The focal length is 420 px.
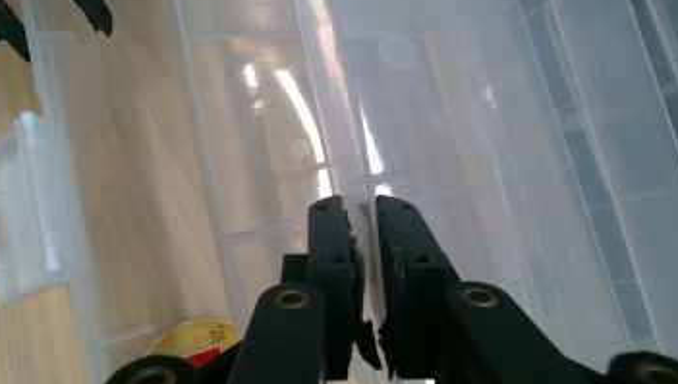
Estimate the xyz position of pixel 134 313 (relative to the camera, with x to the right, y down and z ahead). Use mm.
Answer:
(-118, 70, 236)

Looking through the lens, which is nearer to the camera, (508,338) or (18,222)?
(508,338)

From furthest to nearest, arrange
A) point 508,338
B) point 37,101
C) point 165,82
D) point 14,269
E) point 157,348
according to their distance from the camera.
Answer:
point 165,82
point 37,101
point 157,348
point 14,269
point 508,338

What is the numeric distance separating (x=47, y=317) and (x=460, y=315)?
238mm

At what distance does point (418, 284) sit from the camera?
7.7cm

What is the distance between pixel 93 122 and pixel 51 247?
13.1 cm

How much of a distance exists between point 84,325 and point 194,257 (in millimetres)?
113

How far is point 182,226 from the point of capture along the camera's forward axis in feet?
0.849

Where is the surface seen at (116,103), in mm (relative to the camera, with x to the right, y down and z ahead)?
(-141, -56, 261)

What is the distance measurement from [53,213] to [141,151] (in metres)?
0.118

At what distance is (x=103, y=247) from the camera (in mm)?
238

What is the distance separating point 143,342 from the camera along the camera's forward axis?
0.769ft

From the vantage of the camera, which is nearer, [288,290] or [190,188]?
[288,290]

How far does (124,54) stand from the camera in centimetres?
27.0

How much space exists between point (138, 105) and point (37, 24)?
10.2 cm

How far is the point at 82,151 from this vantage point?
0.246 meters

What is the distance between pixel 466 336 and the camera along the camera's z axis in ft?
0.204

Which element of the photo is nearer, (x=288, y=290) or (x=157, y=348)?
(x=288, y=290)

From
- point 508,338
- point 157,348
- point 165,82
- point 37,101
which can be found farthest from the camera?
point 165,82

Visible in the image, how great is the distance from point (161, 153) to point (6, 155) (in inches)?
3.76

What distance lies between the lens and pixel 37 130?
0.154 m

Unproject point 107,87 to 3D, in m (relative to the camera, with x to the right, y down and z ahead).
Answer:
(-0.147, -0.066, 0.261)

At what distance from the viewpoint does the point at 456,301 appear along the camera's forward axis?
0.069 meters
